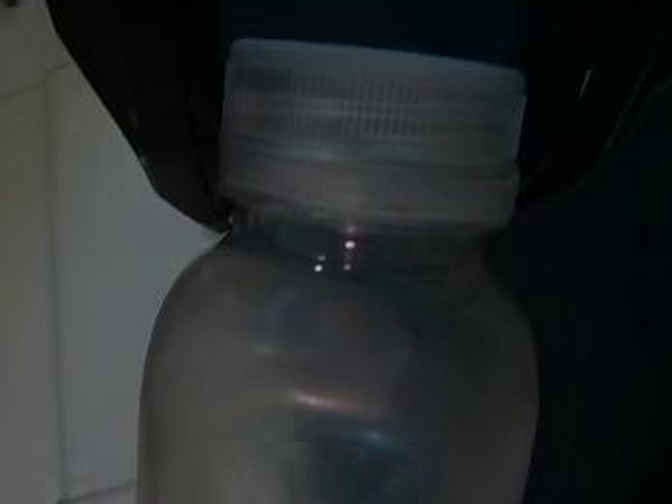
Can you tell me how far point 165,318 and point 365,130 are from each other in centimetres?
3.6

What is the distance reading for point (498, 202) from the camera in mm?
83

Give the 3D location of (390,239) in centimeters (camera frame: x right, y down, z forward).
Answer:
(0.6, -0.1, 8.2)

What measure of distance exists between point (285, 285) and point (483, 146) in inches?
1.01

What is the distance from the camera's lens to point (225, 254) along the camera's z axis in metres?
0.090

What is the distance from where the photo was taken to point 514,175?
0.276ft

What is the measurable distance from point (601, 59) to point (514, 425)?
4.8 cm

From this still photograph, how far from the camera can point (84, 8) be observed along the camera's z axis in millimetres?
65

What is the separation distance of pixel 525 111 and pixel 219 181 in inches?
1.33

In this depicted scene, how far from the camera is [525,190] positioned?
0.089 metres

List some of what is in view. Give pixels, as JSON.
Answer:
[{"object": "clear capped bottle", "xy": [343, 464]}]

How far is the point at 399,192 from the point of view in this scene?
79mm

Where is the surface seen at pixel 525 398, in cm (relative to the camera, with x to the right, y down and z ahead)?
(2.5, 1.9, 10.2)

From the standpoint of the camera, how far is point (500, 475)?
0.329 feet

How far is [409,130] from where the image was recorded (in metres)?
0.077
